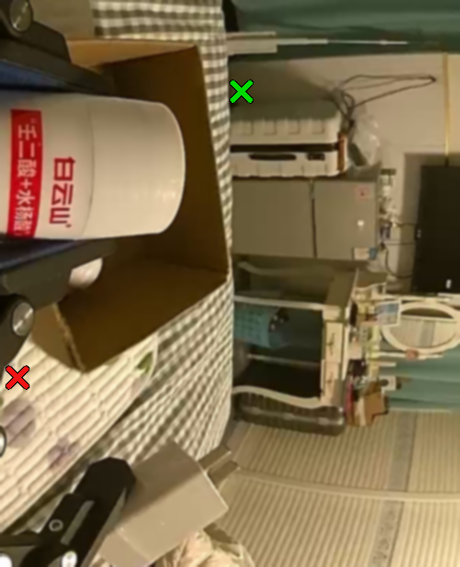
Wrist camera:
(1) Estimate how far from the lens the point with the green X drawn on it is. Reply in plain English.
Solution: It's about 2.16 m away.
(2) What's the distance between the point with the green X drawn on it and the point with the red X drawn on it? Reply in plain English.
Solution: The distance is about 2.15 m.
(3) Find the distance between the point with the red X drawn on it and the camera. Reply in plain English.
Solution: 0.35 m, roughly.
